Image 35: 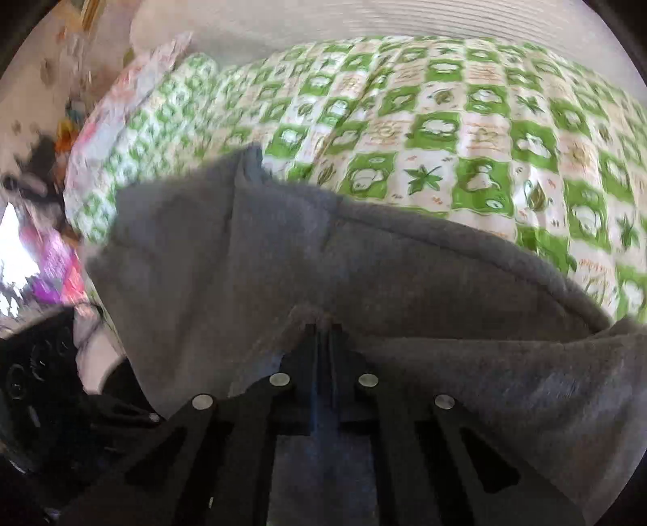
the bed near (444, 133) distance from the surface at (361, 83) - 14 cm
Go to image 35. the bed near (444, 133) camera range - 14 cm
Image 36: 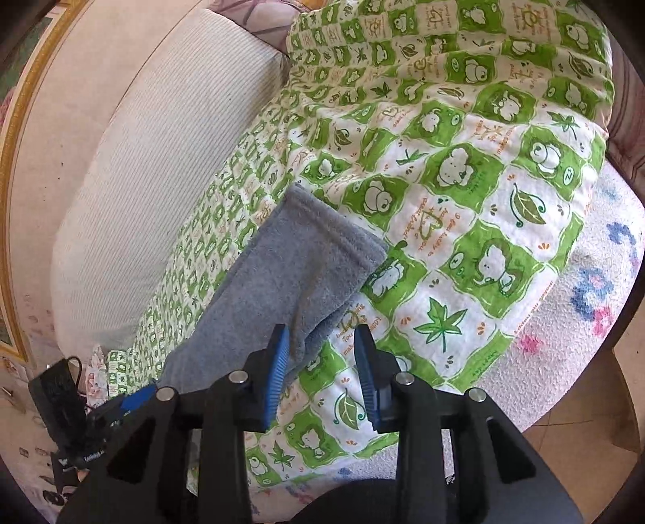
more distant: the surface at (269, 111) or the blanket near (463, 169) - the surface at (269, 111)
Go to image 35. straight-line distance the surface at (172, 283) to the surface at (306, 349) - 18 cm
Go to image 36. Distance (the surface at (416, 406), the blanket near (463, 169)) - 12 cm
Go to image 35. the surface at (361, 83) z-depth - 21 cm
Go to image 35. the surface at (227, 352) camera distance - 16 cm
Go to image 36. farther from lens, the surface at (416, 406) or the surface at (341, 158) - the surface at (341, 158)
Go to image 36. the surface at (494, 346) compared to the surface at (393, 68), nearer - the surface at (494, 346)
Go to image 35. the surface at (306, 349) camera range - 11 cm
